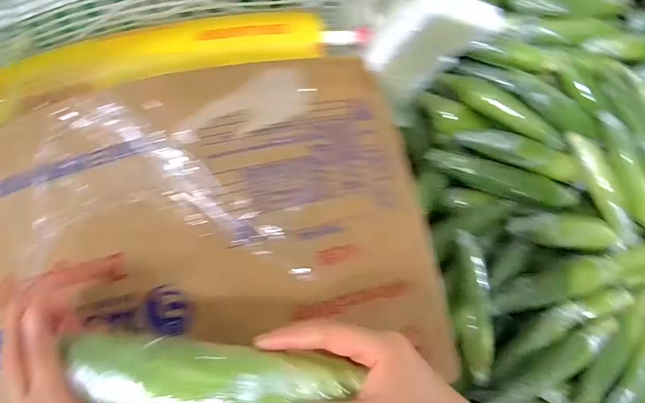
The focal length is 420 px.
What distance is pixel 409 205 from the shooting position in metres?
0.39

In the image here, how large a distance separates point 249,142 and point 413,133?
15.41 inches

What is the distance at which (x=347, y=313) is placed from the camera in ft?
1.11

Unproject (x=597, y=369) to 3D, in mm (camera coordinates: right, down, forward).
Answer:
(442, 267, 529)

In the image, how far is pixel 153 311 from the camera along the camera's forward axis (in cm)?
30.2

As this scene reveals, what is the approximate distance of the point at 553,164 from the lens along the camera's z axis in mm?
612

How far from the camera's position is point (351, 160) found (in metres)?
0.38

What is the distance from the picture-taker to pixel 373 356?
226mm

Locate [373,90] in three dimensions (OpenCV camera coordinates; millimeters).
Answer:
(47, -108, 394)

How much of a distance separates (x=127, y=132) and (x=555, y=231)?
0.62 m

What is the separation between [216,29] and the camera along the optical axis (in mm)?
426

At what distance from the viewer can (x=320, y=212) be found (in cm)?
35.9

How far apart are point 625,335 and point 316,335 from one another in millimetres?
599

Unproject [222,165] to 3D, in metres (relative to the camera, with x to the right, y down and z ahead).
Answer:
(-0.084, -0.031, 0.343)

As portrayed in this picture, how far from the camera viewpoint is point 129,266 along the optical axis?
30.5 cm
